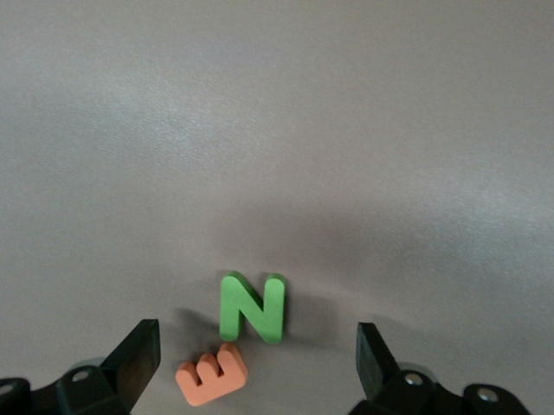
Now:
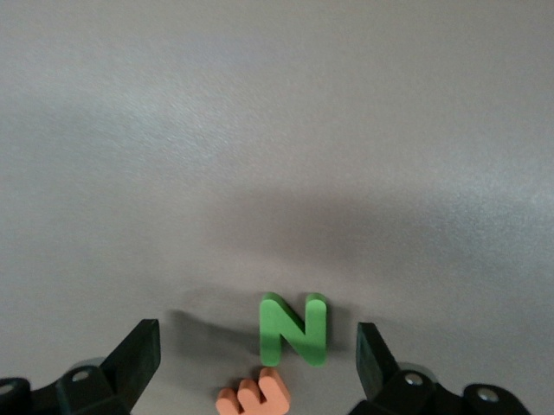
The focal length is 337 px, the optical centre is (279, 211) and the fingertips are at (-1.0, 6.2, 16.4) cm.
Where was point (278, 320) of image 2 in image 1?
[238, 297]
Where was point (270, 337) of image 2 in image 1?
[230, 313]
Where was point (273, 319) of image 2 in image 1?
[234, 296]
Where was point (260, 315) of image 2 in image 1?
[221, 291]
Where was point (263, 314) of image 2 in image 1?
[224, 290]
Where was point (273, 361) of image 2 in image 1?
[232, 336]
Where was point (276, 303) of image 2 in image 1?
[237, 281]
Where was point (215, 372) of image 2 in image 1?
[178, 346]
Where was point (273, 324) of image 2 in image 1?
[233, 301]
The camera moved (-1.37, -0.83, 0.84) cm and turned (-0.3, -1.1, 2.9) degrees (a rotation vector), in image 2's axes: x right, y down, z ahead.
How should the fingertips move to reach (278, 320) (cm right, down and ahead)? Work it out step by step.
Same point in image 1: (238, 297)
Lens distortion: small
Corrected for the turn = (238, 297) rotated by (0.3, 1.1, -2.9) degrees = (249, 297)
Parallax in x = 249 − 278 = -29 px
Pixels from centre = 249 − 279 = -30 px
Depth = (focal length × move right − pixels from centre × move ahead) / parallax = (337 × (-1.37) − (-30) × 0.84) / (-29) = (-461.69 − (-25.2)) / (-29) = -436.49 / (-29) = 15.1 cm
Right of the camera = (x − centre x) × depth / focal length = (278 − 279) × 15.1 / 337 = 0.0 cm
Down from the camera = (y − centre y) × depth / focal length = (320 − 211) × 15.1 / 337 = 4.9 cm
From the fingertips = (right, down, depth) − fingertips = (0.0, 4.9, 15.1) − (-1.0, 6.2, 16.4) = (1.0, -1.3, -1.3) cm
Between the fingers? maybe
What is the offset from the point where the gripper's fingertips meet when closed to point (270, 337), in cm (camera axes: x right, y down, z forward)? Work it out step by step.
Same point in image 1: (230, 313)
Lens distortion: small
Corrected for the turn = (230, 313) rotated by (0.3, 1.1, -2.9) degrees = (242, 313)
Parallax in x = 242 − 270 = -28 px
Pixels from centre = 242 − 279 = -37 px
Depth = (focal length × move right − pixels from centre × move ahead) / parallax = (337 × (-1.37) − (-37) × 0.84) / (-28) = (-461.69 − (-31.08)) / (-28) = -430.61 / (-28) = 15.4 cm
Right of the camera = (x − centre x) × depth / focal length = (270 − 279) × 15.4 / 337 = -0.4 cm
Down from the camera = (y − centre y) × depth / focal length = (337 − 211) × 15.4 / 337 = 5.8 cm
From the fingertips = (right, down, depth) − fingertips = (-0.4, 5.8, 15.4) − (-1.0, 6.2, 16.4) = (0.6, -0.4, -1.0) cm
Between the fingers? yes
